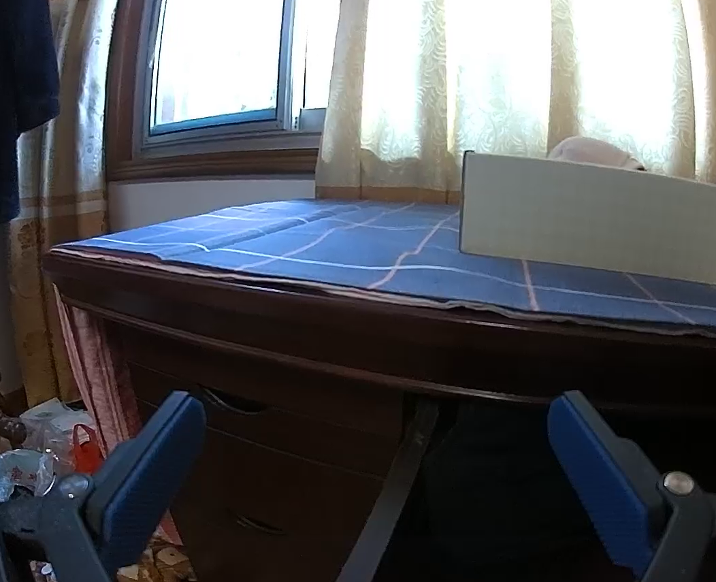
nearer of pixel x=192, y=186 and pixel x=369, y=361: Pixel x=369, y=361
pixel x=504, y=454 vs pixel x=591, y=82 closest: Pixel x=504, y=454
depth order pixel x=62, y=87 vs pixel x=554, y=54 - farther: Pixel x=62, y=87
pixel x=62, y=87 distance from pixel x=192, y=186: 58 cm
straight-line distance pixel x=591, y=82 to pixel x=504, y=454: 68 cm
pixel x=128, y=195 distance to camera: 111 cm
